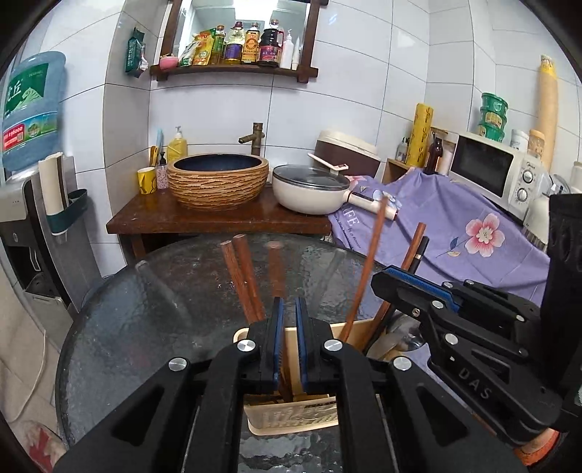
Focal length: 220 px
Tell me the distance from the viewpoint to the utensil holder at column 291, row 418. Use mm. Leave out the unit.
158
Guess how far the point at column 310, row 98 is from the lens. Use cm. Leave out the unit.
90.3
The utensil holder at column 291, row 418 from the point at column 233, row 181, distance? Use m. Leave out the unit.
0.628
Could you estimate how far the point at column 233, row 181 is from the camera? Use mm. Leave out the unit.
648
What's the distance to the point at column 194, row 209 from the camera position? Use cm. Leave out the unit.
71.3
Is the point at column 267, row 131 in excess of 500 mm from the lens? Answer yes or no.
Yes
